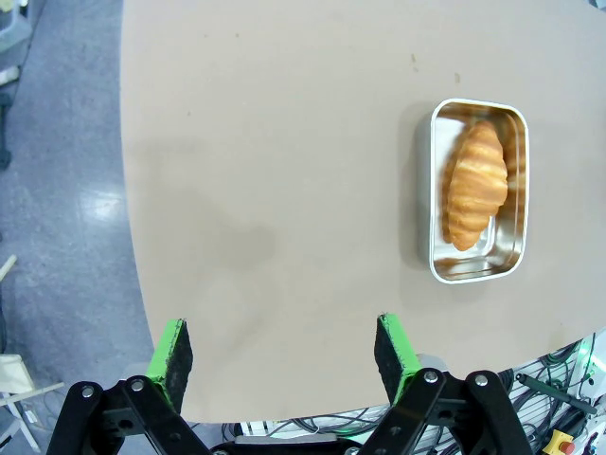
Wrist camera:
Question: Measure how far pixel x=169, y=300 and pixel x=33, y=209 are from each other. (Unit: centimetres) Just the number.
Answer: 124.2

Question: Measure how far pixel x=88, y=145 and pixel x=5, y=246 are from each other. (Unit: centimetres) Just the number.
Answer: 65.4

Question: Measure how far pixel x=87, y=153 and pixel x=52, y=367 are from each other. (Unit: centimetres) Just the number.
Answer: 104.1

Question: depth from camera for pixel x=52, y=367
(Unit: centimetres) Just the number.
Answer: 126.0

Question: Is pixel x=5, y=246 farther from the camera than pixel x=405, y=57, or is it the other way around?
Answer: pixel x=5, y=246

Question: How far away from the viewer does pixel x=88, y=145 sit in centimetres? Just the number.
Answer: 110.2

